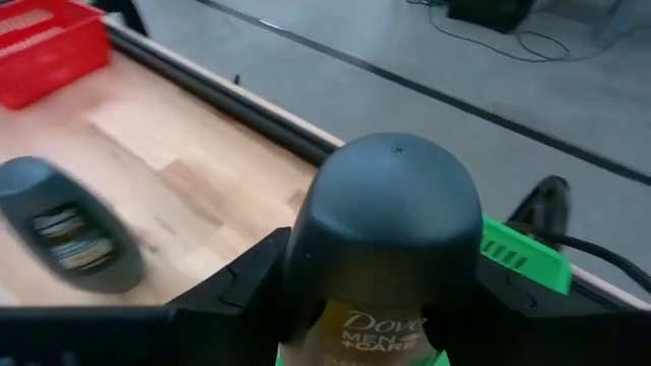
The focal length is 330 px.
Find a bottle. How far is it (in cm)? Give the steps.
Location: (73, 233)
Edge pixels: (38, 257), (94, 197)
Apparent span = sqrt((94 - 38)^2 + (257 - 197)^2) = 82 px
Physical span: about 4.4 cm
Distance = focal length * physical span / apparent span = 330 * 4.4 / 82 = 17.7 cm
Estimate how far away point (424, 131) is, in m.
1.64
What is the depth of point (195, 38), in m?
2.16
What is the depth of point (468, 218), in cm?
6.5
